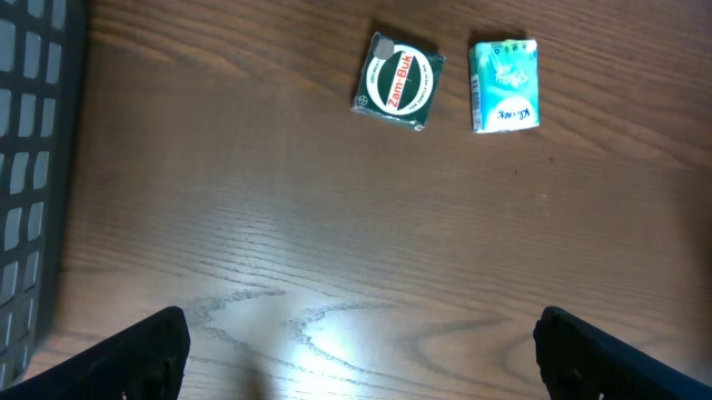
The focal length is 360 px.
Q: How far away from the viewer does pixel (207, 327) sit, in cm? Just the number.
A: 32.9
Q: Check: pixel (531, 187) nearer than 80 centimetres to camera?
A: yep
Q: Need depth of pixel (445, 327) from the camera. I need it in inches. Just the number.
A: 14.1
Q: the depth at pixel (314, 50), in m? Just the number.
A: 0.309
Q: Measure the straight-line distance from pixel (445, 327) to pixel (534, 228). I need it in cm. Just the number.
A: 13.2
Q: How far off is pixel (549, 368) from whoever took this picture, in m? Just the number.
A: 0.087
